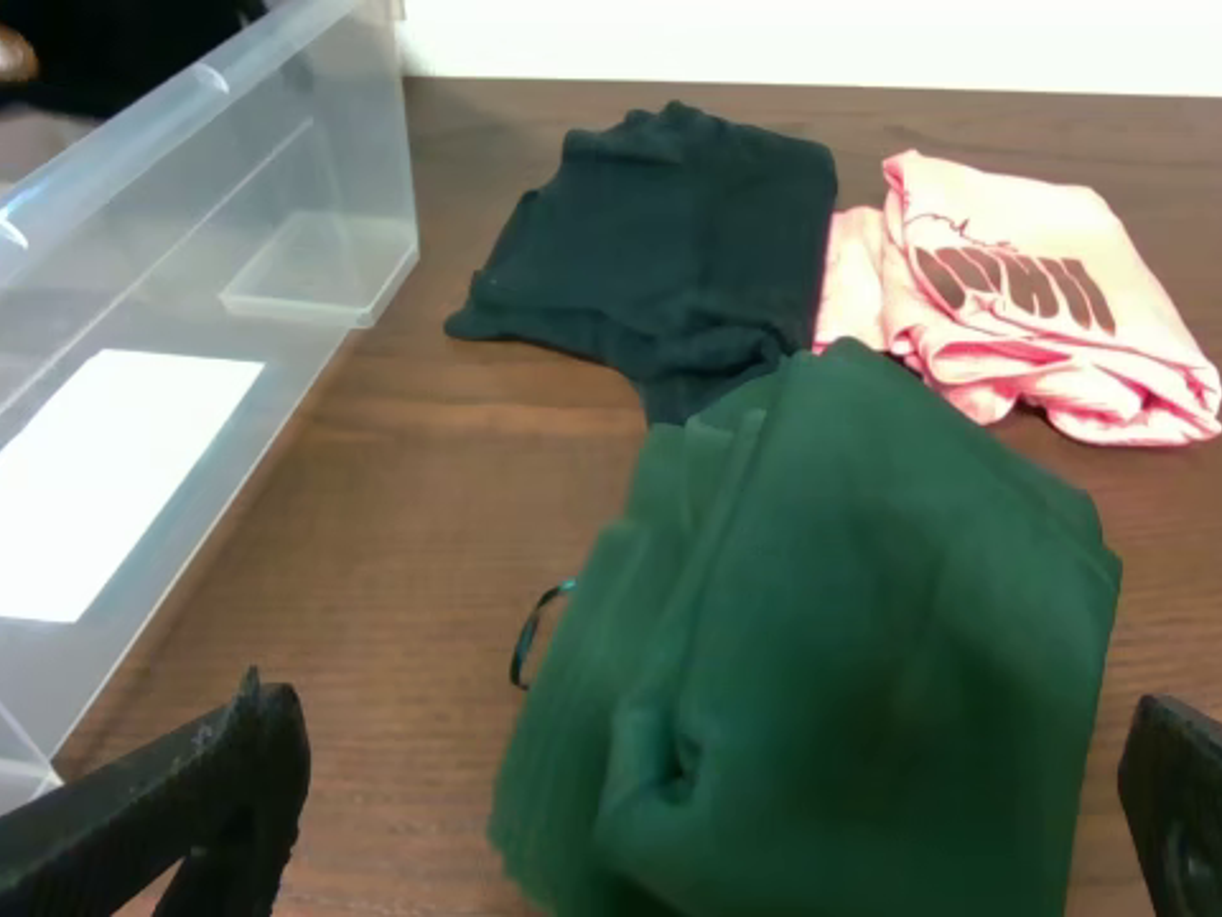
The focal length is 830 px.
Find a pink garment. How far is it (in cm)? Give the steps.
Position in the image: (989, 281)
Edges: (829, 263), (1191, 337)
Apparent size = √((1191 - 829)² + (337 - 263)²) = 369 px
Real size ≈ 15.5 cm
Distance = focal length × real size / apparent size = 830 × 15.5 / 369 = 34.9 cm
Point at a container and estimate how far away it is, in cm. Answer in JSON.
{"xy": [141, 296], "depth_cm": 22.5}
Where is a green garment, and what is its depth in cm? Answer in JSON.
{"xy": [798, 750], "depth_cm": 17.0}
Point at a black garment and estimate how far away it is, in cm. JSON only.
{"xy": [650, 271], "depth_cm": 36.4}
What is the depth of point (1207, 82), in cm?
58.2
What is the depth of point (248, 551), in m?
0.28
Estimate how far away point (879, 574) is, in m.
0.19
